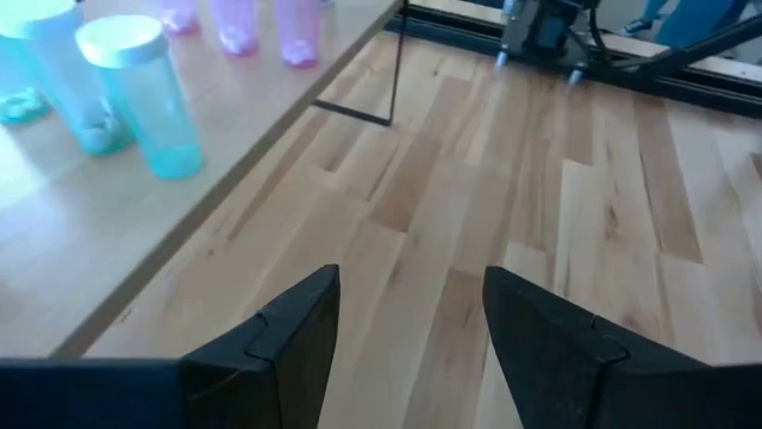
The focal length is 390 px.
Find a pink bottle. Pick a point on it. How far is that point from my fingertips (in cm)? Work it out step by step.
Where the fingertips would meet: at (419, 285), depth ≈ 11.0 cm
Pink bottle: at (305, 35), depth ≈ 22.8 cm
Ahead = object depth − fingertip depth = 22.8 − 11.0 = 11.8 cm
Right of the fingertips ≈ -5.7 cm
Down from the fingertips ≈ -12.7 cm
Distance = √(ahead² + right² + down²) = √(11.8² + (-5.7)² + (-12.7)²) = 18.2 cm
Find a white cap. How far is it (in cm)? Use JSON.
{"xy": [123, 42], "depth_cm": 12.7}
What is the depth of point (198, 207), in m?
0.166
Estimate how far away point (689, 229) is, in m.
0.375
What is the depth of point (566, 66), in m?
0.534
